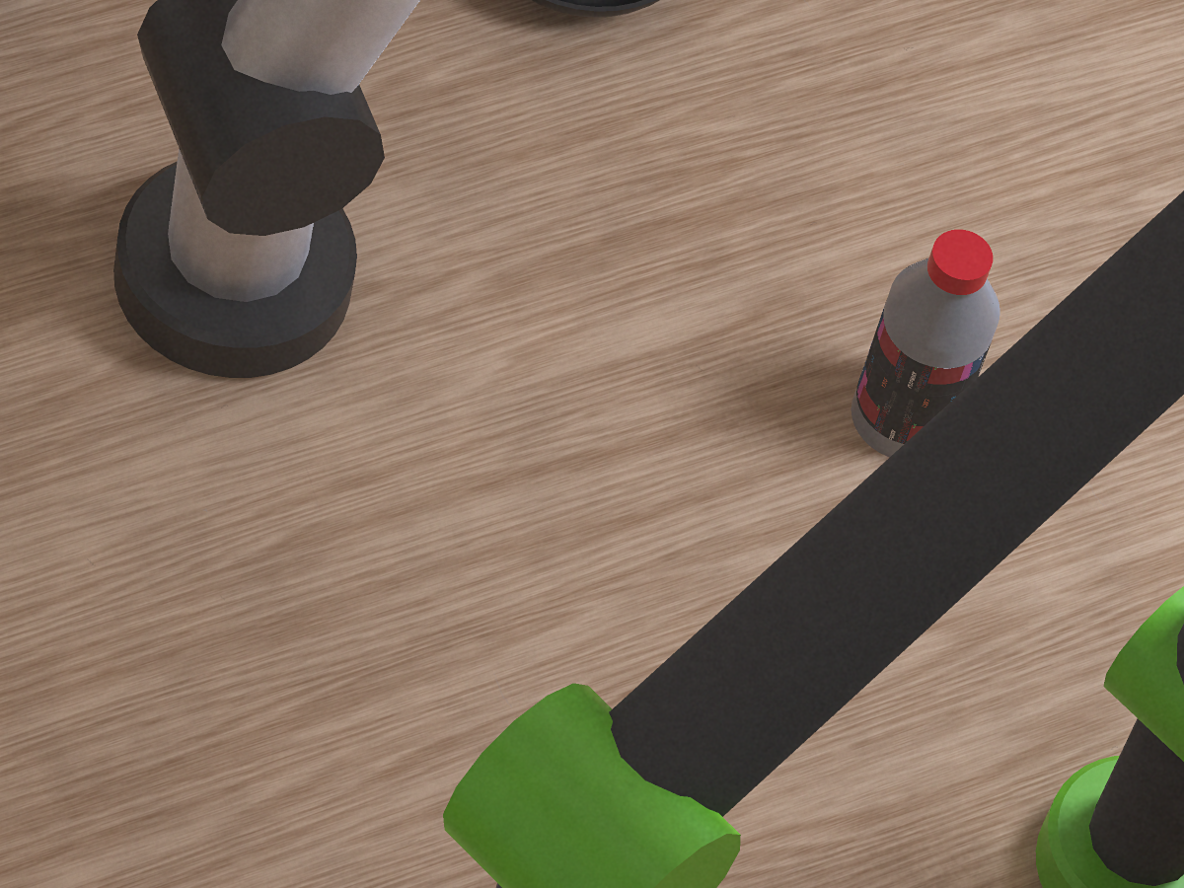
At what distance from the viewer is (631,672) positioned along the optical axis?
2462 mm

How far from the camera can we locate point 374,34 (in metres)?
2.346

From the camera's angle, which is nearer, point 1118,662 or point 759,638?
point 759,638

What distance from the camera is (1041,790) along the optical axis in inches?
96.81

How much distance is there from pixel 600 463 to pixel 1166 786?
0.361 metres

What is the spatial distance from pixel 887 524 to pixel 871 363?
0.777 m

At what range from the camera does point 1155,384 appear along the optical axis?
69.51 inches

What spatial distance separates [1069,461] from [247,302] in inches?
32.36

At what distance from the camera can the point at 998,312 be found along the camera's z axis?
2484mm

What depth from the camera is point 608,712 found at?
1.747 metres

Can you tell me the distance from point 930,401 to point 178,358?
0.375 m

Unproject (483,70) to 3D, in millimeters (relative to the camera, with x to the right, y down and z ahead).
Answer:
(-57, -196, 2648)

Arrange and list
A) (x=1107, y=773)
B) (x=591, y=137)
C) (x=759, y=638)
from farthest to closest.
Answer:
(x=591, y=137)
(x=1107, y=773)
(x=759, y=638)

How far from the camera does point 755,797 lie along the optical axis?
2.433 meters

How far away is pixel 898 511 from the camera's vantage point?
5.732ft

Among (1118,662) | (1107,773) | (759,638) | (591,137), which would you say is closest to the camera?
(759,638)

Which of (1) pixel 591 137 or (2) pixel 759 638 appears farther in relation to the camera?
(1) pixel 591 137

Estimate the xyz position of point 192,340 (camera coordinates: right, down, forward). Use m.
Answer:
(-0.197, -0.051, 2.494)

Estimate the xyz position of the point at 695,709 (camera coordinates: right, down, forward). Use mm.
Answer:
(35, 91, 1730)

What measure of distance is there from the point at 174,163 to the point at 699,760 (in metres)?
0.892

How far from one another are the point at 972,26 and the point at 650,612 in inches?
16.62

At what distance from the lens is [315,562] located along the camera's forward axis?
2.469m

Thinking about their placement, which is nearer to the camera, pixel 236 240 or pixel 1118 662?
pixel 1118 662
